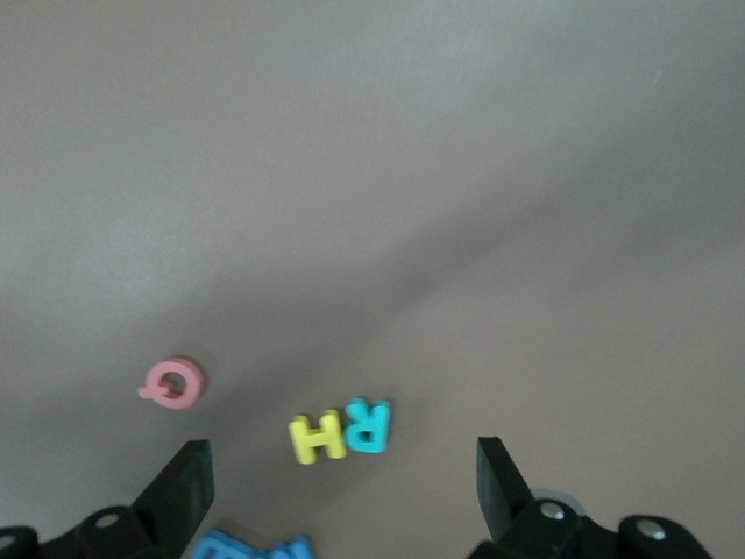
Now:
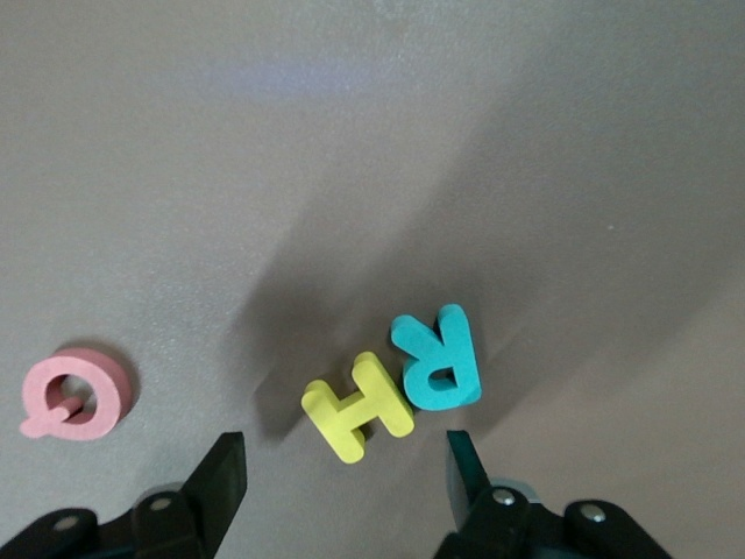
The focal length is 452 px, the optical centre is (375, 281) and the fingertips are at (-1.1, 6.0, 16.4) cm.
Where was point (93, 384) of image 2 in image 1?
[188, 380]
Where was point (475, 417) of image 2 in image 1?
[379, 460]
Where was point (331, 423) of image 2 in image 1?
[299, 440]
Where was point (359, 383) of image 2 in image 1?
[322, 424]
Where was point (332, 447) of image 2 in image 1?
[294, 452]
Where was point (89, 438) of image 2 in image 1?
[174, 408]
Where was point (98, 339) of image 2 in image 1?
[198, 348]
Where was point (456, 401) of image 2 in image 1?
[370, 449]
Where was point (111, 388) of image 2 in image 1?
[197, 385]
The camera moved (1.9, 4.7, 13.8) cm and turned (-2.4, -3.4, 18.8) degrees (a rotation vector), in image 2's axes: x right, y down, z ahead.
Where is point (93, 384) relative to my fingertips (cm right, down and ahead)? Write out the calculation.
Same point in image 1: (188, 380)
Lens distortion: small
With the camera's turn undone = (188, 380) rotated by (2.4, 3.4, -18.8) degrees = (257, 408)
Parallax in x = 257 − 93 = 164 px
Pixels from centre = 257 − 375 = -118 px
Depth = (focal length × move right − pixels from centre × move ahead) / parallax = (452 × 1.9 − (-118) × 13.8) / 164 = (858.8 − (-1628.4)) / 164 = 2487.2 / 164 = 15.2 cm
Right of the camera = (x − centre x) × depth / focal length = (93 − 375) × 15.2 / 452 = -9.5 cm
Down from the camera = (y − centre y) × depth / focal length = (384 − 281) × 15.2 / 452 = 3.5 cm
From the fingertips = (right, down, depth) − fingertips = (-9.5, 3.5, 15.2) − (-1.1, 6.0, 16.4) = (-8.4, -2.5, -1.2) cm
Would closing now pinch that exact spot? no
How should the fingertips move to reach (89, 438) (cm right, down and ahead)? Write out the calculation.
Same point in image 1: (174, 408)
Lens distortion: small
With the camera's turn undone = (174, 408) rotated by (2.4, 3.4, -18.8) degrees = (254, 437)
Parallax in x = 254 − 89 = 165 px
Pixels from centre = 254 − 375 = -121 px
Depth = (focal length × move right − pixels from centre × move ahead) / parallax = (452 × 1.9 − (-121) × 13.8) / 165 = (858.8 − (-1669.8)) / 165 = 2528.6 / 165 = 15.3 cm
Right of the camera = (x − centre x) × depth / focal length = (89 − 375) × 15.3 / 452 = -9.7 cm
Down from the camera = (y − centre y) × depth / focal length = (438 − 281) × 15.3 / 452 = 5.3 cm
From the fingertips = (right, down, depth) − fingertips = (-9.7, 5.3, 15.3) − (-1.1, 6.0, 16.4) = (-8.6, -0.7, -1.1) cm
Would closing now pinch that exact spot? no
